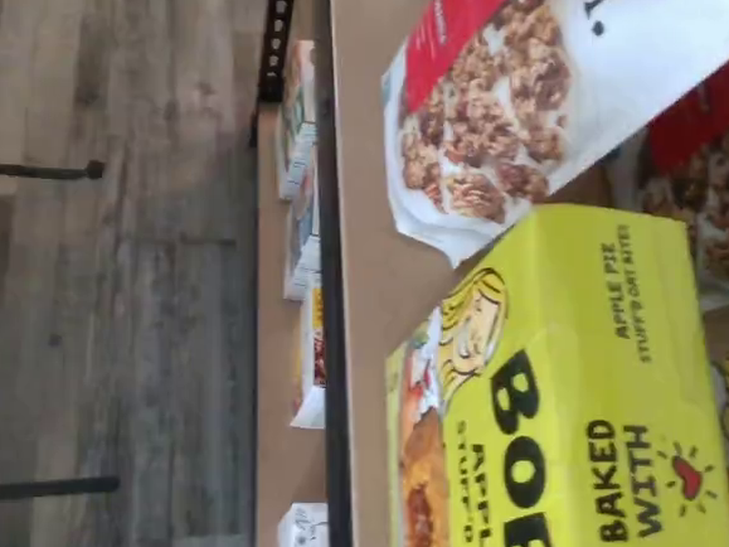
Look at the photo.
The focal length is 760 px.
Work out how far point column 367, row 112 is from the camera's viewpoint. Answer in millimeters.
Close to 406 millimeters.
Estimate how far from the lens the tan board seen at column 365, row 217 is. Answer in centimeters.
38.0 centimeters.
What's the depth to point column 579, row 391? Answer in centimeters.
Maybe 19.3 centimeters.
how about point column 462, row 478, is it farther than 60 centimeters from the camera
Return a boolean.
False
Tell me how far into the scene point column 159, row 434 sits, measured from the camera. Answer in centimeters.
The depth is 100.8 centimeters.
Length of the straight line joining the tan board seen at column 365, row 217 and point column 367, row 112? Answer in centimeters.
6.3 centimeters or so.
